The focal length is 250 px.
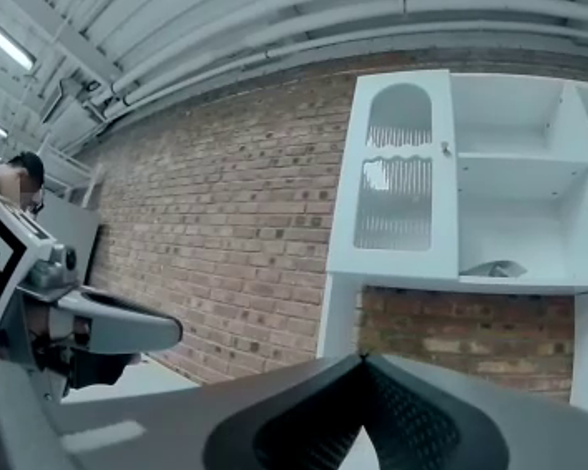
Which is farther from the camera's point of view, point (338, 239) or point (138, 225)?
point (138, 225)

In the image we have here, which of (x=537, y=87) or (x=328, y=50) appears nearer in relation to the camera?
(x=537, y=87)

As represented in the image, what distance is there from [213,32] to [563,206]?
1.873 metres

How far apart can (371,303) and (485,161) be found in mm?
570

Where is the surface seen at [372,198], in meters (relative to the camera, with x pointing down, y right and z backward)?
(-0.091, 0.189, -0.583)

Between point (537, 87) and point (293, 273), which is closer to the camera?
point (537, 87)

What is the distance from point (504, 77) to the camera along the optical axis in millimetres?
495

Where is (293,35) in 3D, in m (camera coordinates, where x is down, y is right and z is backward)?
(-1.126, -0.067, -1.225)

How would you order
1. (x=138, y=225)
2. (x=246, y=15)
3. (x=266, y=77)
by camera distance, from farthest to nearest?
(x=138, y=225) → (x=266, y=77) → (x=246, y=15)

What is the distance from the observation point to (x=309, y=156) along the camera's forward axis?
1.120 metres

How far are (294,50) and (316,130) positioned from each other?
58.7 cm

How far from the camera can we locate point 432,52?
0.997 metres

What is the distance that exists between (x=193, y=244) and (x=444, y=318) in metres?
1.188

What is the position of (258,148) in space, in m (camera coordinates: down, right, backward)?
(-0.446, -0.196, -1.297)

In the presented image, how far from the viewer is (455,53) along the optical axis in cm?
93.0

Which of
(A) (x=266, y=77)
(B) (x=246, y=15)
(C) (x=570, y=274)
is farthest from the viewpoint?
(A) (x=266, y=77)

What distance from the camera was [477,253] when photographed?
0.616 metres

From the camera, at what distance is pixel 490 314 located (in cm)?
59.7

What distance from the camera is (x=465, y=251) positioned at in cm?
63.5

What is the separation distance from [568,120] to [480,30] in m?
0.826

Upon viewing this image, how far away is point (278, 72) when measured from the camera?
1480 mm

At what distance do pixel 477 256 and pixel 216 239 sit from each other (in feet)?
3.633

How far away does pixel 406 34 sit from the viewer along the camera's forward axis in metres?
0.994
